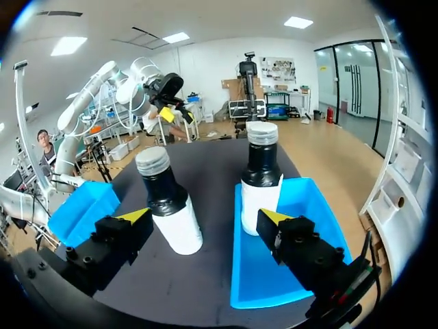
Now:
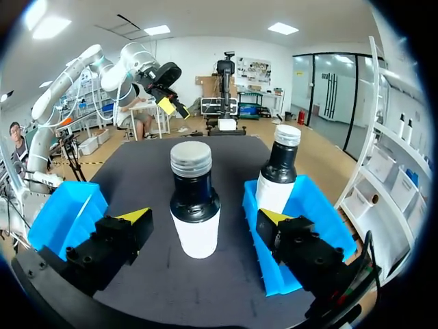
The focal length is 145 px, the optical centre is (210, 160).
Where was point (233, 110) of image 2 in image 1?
[260, 112]
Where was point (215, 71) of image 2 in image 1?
[238, 73]
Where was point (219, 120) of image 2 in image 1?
[247, 122]
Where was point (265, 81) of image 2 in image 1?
[290, 80]
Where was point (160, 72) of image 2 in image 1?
[162, 83]
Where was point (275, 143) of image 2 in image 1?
[249, 144]
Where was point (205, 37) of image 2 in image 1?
[225, 40]
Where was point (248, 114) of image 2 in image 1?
[277, 115]
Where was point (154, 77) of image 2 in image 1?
[158, 88]
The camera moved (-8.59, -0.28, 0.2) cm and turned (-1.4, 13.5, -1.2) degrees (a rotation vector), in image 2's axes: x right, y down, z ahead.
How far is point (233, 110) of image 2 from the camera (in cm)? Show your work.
Match in image 1: (260, 112)
Lens distortion: small
Without the rotation = (260, 112) rotated by (1.4, -13.5, 1.2) degrees = (225, 111)
Shift in x = 225 - 233 = -8 px, too small to triangulate
Depth by eye ≈ 344.7 cm
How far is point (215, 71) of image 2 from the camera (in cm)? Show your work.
Match in image 1: (238, 73)
Lens distortion: too large to triangulate
Depth by eye ≈ 354.7 cm
